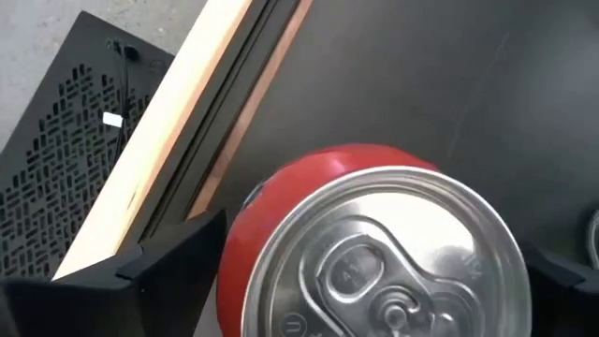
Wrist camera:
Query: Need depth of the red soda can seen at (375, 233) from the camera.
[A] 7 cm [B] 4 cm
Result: A
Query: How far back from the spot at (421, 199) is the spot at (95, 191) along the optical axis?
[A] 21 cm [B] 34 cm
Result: B
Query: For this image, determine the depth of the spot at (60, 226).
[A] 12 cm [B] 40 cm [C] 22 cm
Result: B
